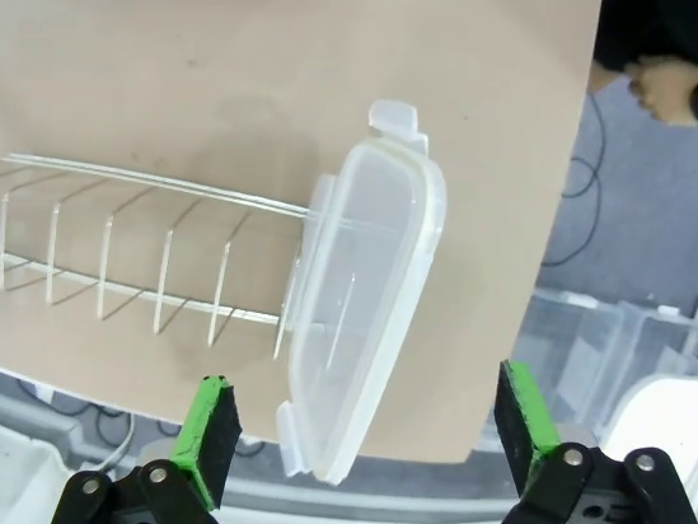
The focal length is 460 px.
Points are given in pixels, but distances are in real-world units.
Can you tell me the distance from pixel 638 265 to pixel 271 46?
1420 millimetres

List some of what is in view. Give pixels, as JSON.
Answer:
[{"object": "spare clear lid", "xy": [365, 295]}, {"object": "wire rack", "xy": [141, 255]}]

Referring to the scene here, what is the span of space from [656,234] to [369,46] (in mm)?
1386

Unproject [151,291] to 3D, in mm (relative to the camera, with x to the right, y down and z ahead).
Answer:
(-158, 23, 350)

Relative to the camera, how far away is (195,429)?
10.6 centimetres

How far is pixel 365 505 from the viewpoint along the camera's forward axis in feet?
4.75

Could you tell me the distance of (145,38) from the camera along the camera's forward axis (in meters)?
0.30

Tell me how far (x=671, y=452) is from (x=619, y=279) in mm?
991

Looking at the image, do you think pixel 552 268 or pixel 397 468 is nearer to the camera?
pixel 552 268

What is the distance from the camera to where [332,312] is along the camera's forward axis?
0.28m

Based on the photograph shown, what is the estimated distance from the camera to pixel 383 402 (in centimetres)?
39.3

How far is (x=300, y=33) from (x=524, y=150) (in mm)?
192

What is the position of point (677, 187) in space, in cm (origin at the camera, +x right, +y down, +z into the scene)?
(107.6, -25.2, 124.7)

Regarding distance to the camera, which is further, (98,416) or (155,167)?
(98,416)

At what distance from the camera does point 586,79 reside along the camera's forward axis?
0.33 m

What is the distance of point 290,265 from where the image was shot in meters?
0.35

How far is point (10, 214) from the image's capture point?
0.32 m

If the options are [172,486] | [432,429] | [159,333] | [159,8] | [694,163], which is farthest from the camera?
[694,163]
